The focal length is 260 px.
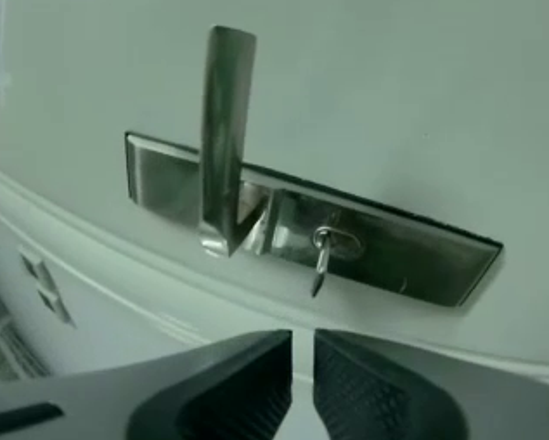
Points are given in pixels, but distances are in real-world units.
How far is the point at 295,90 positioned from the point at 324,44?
34 mm

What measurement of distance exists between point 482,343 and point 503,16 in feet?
0.923

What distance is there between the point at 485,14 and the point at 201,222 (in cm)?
20.1

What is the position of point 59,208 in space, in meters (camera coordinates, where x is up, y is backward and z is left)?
(0.011, -0.308, 0.294)

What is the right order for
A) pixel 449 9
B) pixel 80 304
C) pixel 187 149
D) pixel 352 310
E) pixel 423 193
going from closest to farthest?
pixel 449 9 → pixel 423 193 → pixel 187 149 → pixel 352 310 → pixel 80 304

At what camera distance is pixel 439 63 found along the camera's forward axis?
0.117 meters

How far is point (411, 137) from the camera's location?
0.143 meters

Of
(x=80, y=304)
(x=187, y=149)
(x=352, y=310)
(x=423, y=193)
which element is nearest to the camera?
(x=423, y=193)

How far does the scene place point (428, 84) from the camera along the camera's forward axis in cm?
12.5

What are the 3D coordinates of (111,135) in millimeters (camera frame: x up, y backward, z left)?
(75, -218, 152)

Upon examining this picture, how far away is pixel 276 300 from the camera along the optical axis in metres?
0.252

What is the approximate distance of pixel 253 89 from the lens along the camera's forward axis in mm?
159

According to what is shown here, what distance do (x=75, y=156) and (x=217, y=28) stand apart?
25.1 centimetres

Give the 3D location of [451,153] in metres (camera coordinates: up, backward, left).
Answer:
(0.041, -0.139, -0.110)

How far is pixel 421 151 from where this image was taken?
14.5 centimetres

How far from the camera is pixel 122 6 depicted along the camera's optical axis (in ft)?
0.511

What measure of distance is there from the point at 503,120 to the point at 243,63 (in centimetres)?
15.4

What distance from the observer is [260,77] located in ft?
0.504

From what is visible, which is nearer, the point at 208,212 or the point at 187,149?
the point at 208,212

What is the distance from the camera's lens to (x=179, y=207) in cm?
21.7

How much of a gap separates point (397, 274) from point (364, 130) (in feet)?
0.363

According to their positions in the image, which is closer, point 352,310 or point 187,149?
point 187,149

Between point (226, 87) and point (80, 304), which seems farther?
point (80, 304)
